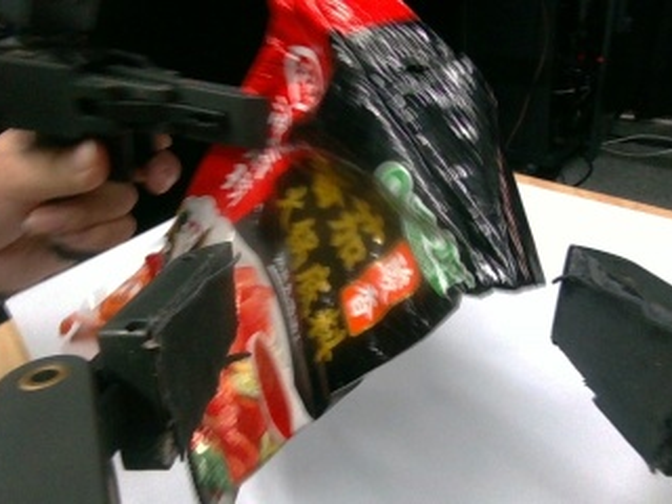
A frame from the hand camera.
Q: From the camera, how far is the spot at pixel column 668, row 145?
A: 1776 millimetres
Q: From the camera, how far is the spot at pixel column 517, row 148?
A: 1630 millimetres
Q: From the camera, how far is the spot at pixel column 295, row 353?
A: 177 millimetres
Q: From the camera, how far is the spot at pixel column 190, row 406?
A: 76 millimetres
Q: From the camera, how far is the spot at pixel column 204, row 118?
A: 204 millimetres
Q: From the camera, how far is the spot at pixel column 572, row 326?
A: 91 millimetres
